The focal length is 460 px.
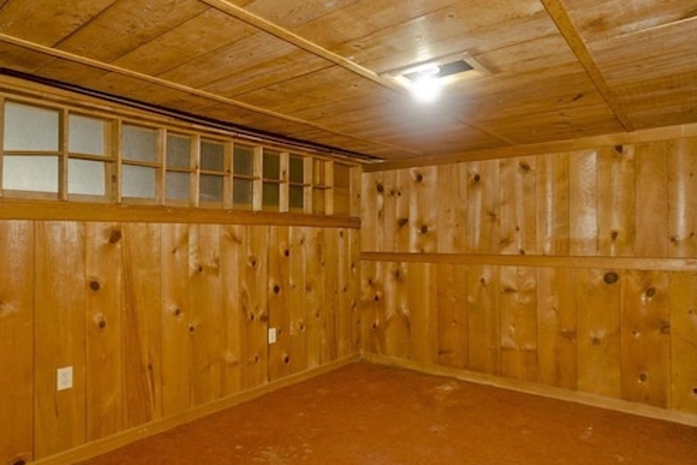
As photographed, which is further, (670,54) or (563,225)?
(563,225)

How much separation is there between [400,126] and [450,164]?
1.01 m

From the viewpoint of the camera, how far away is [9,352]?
86.8 inches

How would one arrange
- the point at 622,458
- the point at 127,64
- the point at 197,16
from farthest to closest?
the point at 622,458 → the point at 127,64 → the point at 197,16

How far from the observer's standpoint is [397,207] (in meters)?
4.07

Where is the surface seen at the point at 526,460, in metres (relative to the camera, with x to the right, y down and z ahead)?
(0.93, 1.18, 2.31)

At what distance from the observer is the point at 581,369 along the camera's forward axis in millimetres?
3117

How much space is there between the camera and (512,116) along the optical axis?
2608mm

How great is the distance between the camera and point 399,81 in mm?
2090

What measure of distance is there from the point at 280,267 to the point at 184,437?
4.31 ft

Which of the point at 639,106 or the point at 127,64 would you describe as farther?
the point at 639,106

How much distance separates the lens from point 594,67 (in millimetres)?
1844

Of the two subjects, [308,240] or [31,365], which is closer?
[31,365]

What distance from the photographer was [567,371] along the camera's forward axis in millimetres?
3173

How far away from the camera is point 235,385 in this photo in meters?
3.17

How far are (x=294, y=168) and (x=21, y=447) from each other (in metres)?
2.44

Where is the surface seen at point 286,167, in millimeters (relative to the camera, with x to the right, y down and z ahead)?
(-481, -506, 3588)

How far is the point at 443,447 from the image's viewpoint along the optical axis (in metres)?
2.47

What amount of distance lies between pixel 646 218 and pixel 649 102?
91 cm

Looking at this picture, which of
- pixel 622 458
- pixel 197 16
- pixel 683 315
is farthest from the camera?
pixel 683 315

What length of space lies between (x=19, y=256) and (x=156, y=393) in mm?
1073

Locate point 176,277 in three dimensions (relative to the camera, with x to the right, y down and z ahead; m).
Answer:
(-1.06, 0.28, 2.85)

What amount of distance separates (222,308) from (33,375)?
109cm
